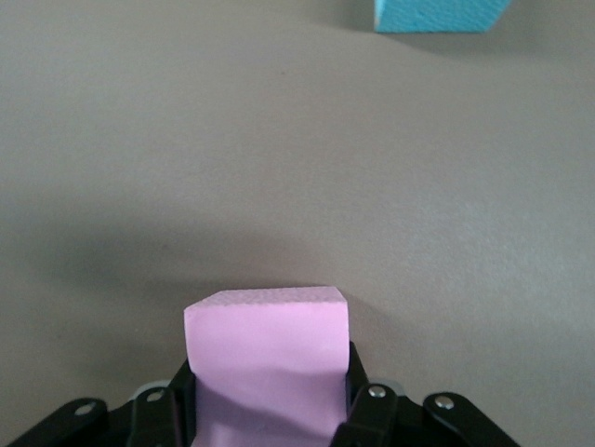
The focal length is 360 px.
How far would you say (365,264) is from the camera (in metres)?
0.186

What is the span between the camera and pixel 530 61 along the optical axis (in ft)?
0.616

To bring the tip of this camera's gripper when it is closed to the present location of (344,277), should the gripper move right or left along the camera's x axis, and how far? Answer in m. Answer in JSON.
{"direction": "right", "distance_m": 0.034}

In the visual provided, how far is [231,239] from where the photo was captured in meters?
0.191

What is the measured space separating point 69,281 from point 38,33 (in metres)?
0.144

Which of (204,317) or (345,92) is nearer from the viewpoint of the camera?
(204,317)

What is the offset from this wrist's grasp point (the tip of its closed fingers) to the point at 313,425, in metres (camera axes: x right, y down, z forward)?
(0.016, 0.008, -0.042)

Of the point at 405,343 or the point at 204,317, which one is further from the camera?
the point at 405,343

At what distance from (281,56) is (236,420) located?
176 mm

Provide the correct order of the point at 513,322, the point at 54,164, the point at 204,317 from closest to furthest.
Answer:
the point at 204,317 → the point at 513,322 → the point at 54,164

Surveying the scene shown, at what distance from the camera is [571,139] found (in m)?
0.184

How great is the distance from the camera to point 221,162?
0.194 metres

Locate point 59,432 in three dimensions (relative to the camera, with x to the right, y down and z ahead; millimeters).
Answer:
(-64, 55, 95)

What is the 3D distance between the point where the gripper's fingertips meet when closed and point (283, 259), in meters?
0.049

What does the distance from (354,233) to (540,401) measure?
0.123 m

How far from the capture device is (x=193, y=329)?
12.5 cm

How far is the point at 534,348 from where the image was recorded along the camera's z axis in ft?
0.583

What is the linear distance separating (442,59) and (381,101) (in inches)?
1.57

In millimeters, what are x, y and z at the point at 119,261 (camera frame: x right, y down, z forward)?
(-98, 20, 193)

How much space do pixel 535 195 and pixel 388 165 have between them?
0.076 meters

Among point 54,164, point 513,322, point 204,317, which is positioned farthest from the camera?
point 54,164

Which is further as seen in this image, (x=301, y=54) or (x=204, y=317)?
(x=301, y=54)

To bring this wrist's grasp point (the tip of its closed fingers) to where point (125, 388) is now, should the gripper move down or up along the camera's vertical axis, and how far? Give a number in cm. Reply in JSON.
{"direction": "down", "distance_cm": 2.7}

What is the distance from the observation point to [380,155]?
18.9 cm

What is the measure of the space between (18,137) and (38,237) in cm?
5.8

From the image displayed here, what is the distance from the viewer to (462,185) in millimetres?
185

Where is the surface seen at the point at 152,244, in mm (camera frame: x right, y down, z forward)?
(-79, 10, 193)
